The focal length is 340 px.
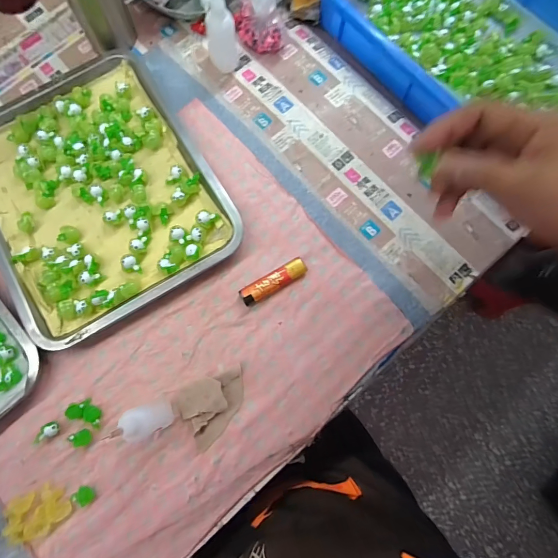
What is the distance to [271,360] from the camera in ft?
1.224

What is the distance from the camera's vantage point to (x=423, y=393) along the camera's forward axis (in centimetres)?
108.2

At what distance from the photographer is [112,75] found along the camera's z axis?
43.3 centimetres

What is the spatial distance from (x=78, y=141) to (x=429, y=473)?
1184 mm

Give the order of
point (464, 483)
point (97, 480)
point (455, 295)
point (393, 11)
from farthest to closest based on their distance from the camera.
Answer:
point (464, 483)
point (393, 11)
point (455, 295)
point (97, 480)

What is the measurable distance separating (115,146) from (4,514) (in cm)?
41.5

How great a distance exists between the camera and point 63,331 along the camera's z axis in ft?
1.185

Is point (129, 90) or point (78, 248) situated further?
point (129, 90)

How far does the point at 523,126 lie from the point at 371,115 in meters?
0.224

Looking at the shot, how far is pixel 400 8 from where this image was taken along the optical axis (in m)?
0.496

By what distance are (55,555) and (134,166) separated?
423 mm

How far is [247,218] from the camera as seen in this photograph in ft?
1.350

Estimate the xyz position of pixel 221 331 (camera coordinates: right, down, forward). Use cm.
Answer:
(-6.6, 5.9, 37.9)

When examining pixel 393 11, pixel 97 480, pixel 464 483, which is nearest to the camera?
pixel 97 480

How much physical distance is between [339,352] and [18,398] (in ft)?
1.128

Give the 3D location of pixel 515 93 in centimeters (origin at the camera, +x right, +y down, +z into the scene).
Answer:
(29.8, -23.6, 47.6)

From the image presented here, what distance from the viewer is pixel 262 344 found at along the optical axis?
37.8cm

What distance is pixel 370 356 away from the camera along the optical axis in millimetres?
385

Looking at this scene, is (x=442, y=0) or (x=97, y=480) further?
(x=442, y=0)

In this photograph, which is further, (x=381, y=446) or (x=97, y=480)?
(x=381, y=446)

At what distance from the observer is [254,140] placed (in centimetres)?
43.0

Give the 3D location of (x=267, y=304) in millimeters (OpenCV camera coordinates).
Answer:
(-15, 29, 388)

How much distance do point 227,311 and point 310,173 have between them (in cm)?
19.6
